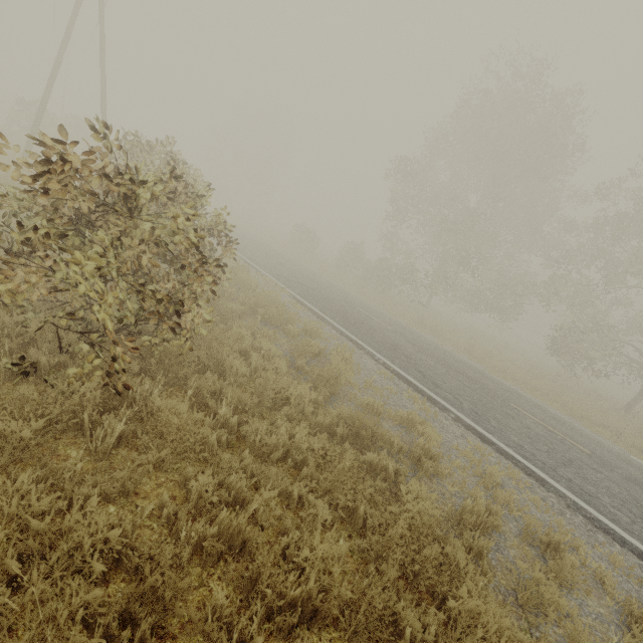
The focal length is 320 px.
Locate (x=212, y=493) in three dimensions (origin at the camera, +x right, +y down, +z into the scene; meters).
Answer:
(-1.14, 1.81, 3.37)

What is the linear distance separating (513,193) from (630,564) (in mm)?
25777

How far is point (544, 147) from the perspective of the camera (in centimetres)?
2069

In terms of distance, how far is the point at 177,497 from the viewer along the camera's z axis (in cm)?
330

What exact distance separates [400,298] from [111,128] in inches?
1044

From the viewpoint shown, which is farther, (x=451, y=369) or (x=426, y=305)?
(x=426, y=305)

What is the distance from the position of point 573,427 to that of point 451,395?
18.6 feet

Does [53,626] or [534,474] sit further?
[534,474]

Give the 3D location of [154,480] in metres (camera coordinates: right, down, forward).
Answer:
(-1.75, 1.67, 3.37)

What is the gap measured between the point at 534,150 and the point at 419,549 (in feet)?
81.3

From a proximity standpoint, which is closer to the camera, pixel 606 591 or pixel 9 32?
pixel 606 591

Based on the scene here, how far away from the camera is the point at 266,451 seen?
4.15 metres

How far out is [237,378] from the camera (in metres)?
5.52

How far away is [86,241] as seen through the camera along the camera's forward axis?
370cm

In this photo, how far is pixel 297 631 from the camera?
2.52 meters

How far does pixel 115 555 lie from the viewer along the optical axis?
2.25 metres

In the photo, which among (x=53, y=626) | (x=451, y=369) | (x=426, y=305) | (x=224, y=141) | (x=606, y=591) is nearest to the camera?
(x=53, y=626)

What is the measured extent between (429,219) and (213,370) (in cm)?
2196

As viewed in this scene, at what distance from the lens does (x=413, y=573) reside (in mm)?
3422

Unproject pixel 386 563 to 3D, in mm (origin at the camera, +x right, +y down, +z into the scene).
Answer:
(662, 2469, 3285)

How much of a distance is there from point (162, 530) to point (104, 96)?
22.0m

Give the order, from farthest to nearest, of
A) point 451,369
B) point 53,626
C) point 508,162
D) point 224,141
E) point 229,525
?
point 224,141
point 508,162
point 451,369
point 229,525
point 53,626

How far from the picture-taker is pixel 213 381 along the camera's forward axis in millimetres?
4938
